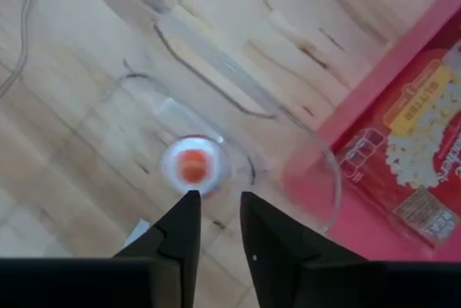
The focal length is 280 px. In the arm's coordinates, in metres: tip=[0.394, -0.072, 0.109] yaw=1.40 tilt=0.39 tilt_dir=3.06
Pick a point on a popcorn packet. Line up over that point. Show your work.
Popcorn packet: pixel (417, 146)
Spot straight below the gripper: (213, 181)
Offset right in the image ≈ 0.154 m
Offset up in the image ≈ 0.029 m
Image right, in the arm's axes = (cos(yaw), sin(yaw)) = (cos(1.40), sin(1.40)) = (0.170, 0.985)
Image up, in the arm's axes = (-sin(yaw), cos(yaw)) = (-0.985, 0.170)
Move = offset right × image right + offset up × image up = 0.154 × (0.170, 0.985) + 0.029 × (-0.985, 0.170) = (-0.002, 0.157) m
Goal = tip + move = (0.394, -0.072) + (-0.002, 0.157) = (0.392, 0.085) m
Length of the move = √((-0.002)² + 0.157²) = 0.157 m
Already lined up (within 0.02 m)? 0.157 ≥ 0.02, so no
